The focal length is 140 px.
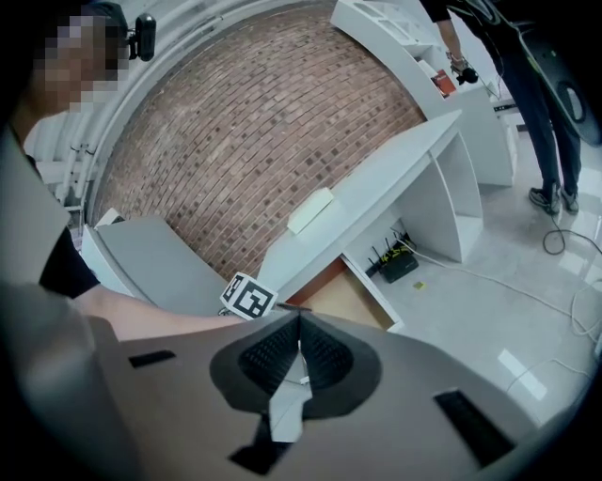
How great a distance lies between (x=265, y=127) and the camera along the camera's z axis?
735 millimetres

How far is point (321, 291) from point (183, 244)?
93.5 cm

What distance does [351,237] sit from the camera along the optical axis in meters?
0.417

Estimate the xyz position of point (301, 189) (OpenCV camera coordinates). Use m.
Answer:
(-0.014, -0.334, 0.878)

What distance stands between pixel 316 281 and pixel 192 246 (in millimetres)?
942

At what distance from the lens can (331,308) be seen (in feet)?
1.653

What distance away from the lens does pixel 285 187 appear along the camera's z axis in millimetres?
862

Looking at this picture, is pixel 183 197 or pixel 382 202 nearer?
pixel 382 202

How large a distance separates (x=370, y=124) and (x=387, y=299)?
1.228m

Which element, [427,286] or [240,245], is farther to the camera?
[240,245]

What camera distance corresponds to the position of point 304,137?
784 millimetres

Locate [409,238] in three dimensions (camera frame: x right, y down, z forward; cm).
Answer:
(85.4, -2.4, 98.6)

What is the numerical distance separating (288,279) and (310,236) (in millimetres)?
179

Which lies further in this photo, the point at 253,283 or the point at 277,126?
the point at 277,126

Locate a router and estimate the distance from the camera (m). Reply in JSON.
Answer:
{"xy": [400, 265], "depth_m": 0.884}

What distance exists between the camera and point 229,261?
3.130 feet

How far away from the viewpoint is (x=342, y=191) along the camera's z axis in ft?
2.098

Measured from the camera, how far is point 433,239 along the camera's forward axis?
2.346 feet
